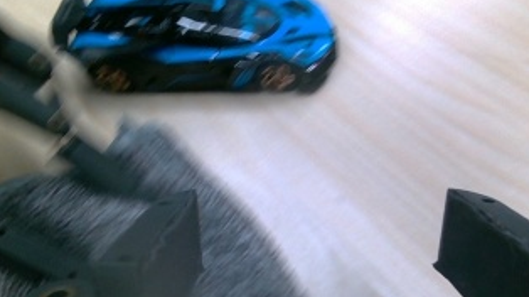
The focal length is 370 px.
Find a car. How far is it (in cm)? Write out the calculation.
Position in the image: (154, 39)
Edges: (54, 41), (336, 41)
Span in the image = 336 - 54 = 282 px
Actual span ≈ 14.7 cm
Depth = focal length * actual span / span in the image = 370 * 14.7 / 282 = 19.3 cm
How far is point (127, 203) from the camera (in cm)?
13.6
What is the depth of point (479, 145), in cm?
18.2
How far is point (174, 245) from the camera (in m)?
0.076
